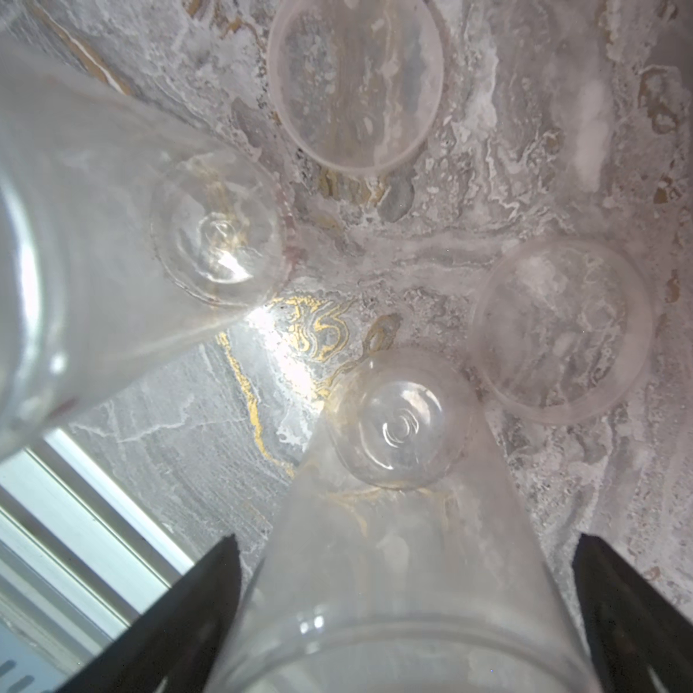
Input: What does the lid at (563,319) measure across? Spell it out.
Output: Seven centimetres.
